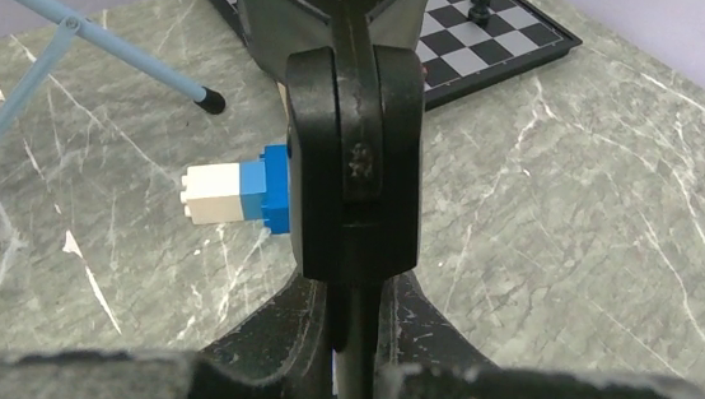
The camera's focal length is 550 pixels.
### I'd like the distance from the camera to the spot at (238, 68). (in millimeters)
550 millimeters.

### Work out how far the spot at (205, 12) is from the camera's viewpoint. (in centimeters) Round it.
61 centimeters.

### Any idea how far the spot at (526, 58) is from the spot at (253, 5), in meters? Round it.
0.51 meters.

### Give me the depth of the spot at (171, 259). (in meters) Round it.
0.41 meters.

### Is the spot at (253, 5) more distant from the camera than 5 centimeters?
Yes.

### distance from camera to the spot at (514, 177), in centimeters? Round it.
47 centimeters.

